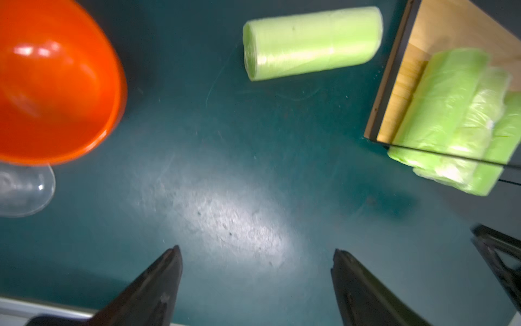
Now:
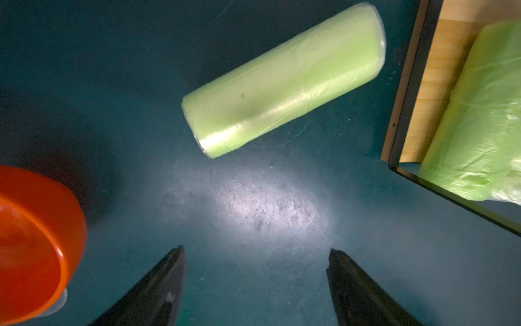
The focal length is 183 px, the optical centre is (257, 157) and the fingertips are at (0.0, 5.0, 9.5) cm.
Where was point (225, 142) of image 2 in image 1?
[272, 65]
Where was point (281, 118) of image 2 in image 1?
[311, 62]
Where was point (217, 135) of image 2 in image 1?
[269, 56]
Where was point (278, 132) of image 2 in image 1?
[298, 90]
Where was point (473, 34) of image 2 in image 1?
[426, 60]
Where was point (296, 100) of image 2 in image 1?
[325, 51]
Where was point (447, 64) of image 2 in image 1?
[411, 74]
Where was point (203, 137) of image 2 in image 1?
[260, 54]
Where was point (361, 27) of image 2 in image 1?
[372, 16]
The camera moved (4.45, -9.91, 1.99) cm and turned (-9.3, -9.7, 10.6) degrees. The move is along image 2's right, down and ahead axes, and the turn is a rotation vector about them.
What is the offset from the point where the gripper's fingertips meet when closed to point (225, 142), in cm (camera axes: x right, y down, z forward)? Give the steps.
Same point in image 1: (272, 65)
Lens distortion: small
Without the rotation = (272, 65) rotated by (9.3, 9.7, -10.6) degrees = (284, 17)
Disparity in y = 17 - 142 = -125 px
Pixels from centre = 17 - 157 = -140 px
Depth = (focal length * move down - pixels from centre * move ahead) / disparity = (183 * (-9.91) - (-140) * 1.99) / (-125) = (-1813.53 - (-278.6)) / (-125) = -1534.93 / (-125) = 12.3 cm
Right of the camera = (x - centre x) * depth / focal length = (225 - 257) * 12.3 / 183 = -2.2 cm
Down from the camera = (y - centre y) * depth / focal length = (142 - 157) * 12.3 / 183 = -1.0 cm
From the fingertips = (right, down, depth) - fingertips = (-2.2, -1.0, 12.3) - (0.0, 5.0, 9.5) = (-2.2, -6.0, 2.8) cm
Between the fingers? no
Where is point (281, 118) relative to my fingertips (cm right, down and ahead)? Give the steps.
Same point in image 1: (311, 62)
Lens distortion: small
Without the rotation = (311, 62) rotated by (9.3, 9.7, -10.6) degrees = (330, -1)
Disparity in y = -1 - 118 = -119 px
Pixels from centre = -1 - 157 = -158 px
Depth = (focal length * move down - pixels from centre * move ahead) / disparity = (183 * (-9.91) - (-158) * 1.99) / (-119) = (-1813.53 - (-314.42)) / (-119) = -1499.11 / (-119) = 12.6 cm
Right of the camera = (x - centre x) * depth / focal length = (281 - 257) * 12.6 / 183 = 1.7 cm
Down from the camera = (y - centre y) * depth / focal length = (118 - 157) * 12.6 / 183 = -2.7 cm
From the fingertips = (right, down, depth) - fingertips = (1.7, -2.7, 12.6) - (0.0, 5.0, 9.5) = (1.7, -7.7, 3.1) cm
Between the fingers? no
